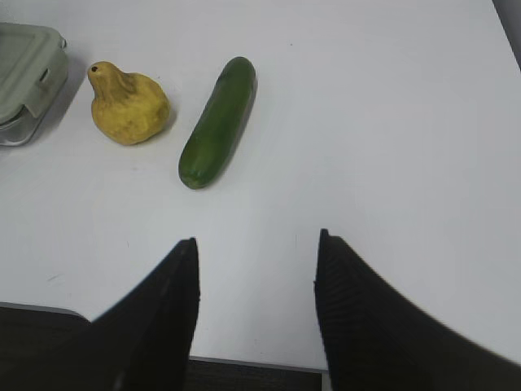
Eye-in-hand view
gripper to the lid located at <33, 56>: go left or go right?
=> left
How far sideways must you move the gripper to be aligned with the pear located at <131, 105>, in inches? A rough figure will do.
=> left 5
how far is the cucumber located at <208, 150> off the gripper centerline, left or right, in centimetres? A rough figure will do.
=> left 4
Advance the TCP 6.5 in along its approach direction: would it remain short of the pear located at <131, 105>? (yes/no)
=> Yes.
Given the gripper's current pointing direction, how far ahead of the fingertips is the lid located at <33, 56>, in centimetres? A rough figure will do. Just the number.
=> 33
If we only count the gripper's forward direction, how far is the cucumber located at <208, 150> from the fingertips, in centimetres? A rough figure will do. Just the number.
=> 25
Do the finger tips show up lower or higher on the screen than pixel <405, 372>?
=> Higher.
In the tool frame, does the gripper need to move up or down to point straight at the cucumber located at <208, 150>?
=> down
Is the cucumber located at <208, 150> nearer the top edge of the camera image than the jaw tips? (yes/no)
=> Yes.
